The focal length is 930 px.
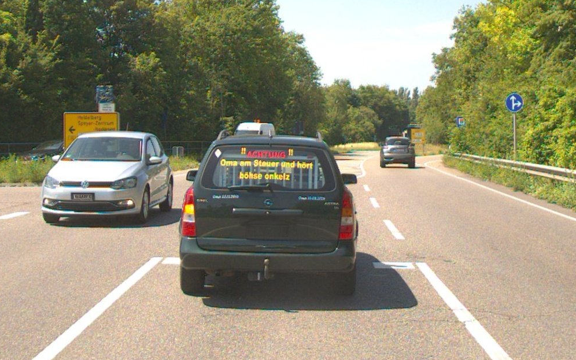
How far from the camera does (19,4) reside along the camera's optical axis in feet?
169

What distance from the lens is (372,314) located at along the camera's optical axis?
794 cm

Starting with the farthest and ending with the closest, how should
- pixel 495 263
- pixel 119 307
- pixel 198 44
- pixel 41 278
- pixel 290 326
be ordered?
pixel 198 44, pixel 495 263, pixel 41 278, pixel 119 307, pixel 290 326

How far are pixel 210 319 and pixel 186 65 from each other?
66.2 metres

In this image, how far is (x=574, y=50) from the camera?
119 ft

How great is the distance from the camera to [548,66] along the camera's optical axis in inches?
1442

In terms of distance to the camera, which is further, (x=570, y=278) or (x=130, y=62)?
(x=130, y=62)

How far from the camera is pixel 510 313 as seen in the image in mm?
8110

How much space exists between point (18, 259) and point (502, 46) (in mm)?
36423

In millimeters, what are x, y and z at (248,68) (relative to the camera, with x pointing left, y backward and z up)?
(3329, -77889, 8923)

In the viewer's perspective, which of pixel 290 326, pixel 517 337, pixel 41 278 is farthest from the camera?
pixel 41 278

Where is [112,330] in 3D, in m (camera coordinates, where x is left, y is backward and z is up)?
(1.32, -7.11, -1.08)

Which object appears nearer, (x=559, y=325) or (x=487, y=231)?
(x=559, y=325)

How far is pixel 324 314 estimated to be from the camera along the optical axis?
796 centimetres

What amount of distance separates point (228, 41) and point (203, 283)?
6533cm

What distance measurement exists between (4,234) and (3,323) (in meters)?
6.38

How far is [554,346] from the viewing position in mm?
6770

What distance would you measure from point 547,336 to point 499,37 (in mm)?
44739

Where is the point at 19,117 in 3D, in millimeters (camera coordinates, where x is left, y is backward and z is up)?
(14445, -50450, 3227)

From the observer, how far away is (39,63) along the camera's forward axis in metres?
50.3

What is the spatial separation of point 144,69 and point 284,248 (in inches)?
2178

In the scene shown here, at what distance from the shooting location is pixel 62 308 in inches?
315

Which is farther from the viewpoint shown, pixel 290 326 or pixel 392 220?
pixel 392 220
